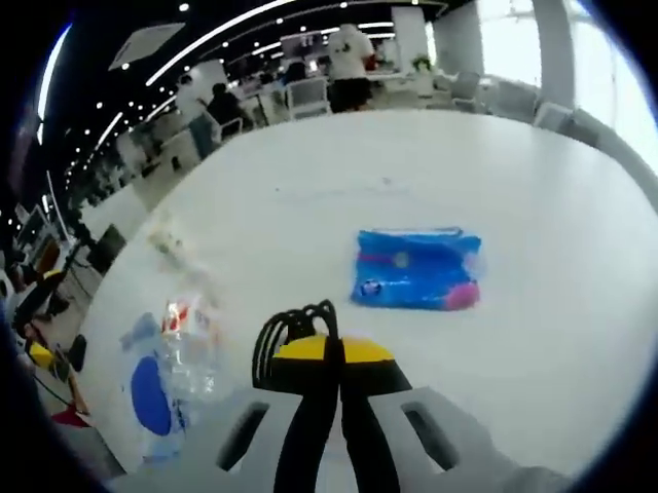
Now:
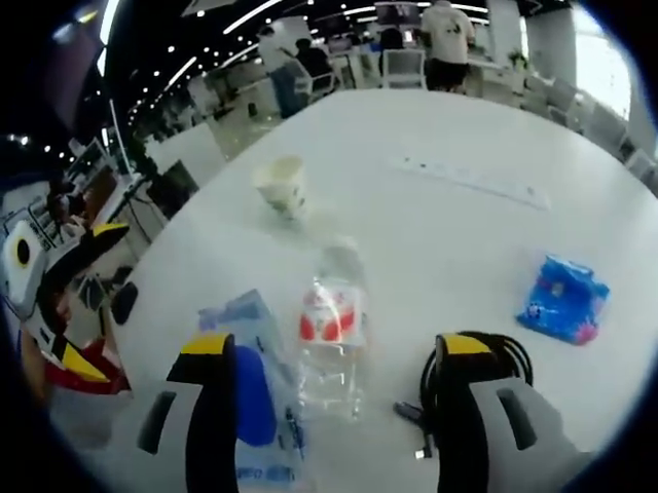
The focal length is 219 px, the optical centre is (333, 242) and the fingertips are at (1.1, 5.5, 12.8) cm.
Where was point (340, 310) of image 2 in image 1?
[179, 309]
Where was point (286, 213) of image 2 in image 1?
[169, 254]
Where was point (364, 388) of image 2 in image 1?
[214, 371]
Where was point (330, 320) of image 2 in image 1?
[173, 317]
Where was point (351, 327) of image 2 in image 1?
[185, 319]
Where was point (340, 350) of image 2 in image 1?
[177, 336]
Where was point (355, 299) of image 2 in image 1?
[193, 300]
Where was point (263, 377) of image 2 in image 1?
[158, 378]
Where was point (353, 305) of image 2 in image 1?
[189, 304]
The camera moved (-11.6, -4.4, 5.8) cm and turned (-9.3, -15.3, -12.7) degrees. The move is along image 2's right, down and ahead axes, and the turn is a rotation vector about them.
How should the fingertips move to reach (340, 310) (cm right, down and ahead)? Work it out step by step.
In image 1: (179, 309)
Lens distortion: too large to triangulate
Estimated depth ≈ 15.5 cm
Right of the camera ≈ 0.5 cm
Down from the camera ≈ 5.0 cm
From the fingertips = (right, down, depth) - fingertips = (0.5, 5.0, 15.5) - (1.1, 5.5, 12.8) = (-0.6, -0.5, 2.7) cm
Is that point where the fingertips would close? no
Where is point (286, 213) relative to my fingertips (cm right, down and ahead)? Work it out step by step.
In image 1: (169, 254)
Lens distortion: too large to triangulate
Estimated depth ≈ 28.1 cm
Right of the camera ≈ -6.2 cm
Down from the camera ≈ -3.9 cm
From the fingertips = (right, down, depth) - fingertips = (-6.2, -3.9, 28.1) - (1.1, 5.5, 12.8) = (-7.3, -9.4, 15.3) cm
Is that point where the fingertips would close? no
